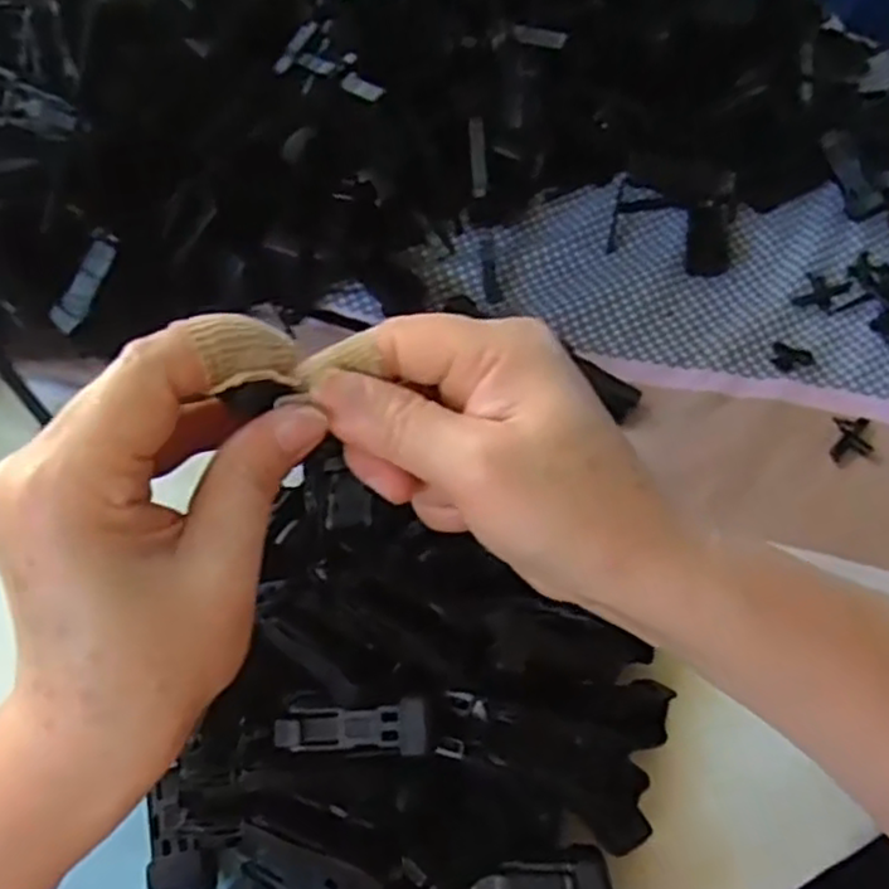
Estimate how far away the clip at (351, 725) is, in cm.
24.6
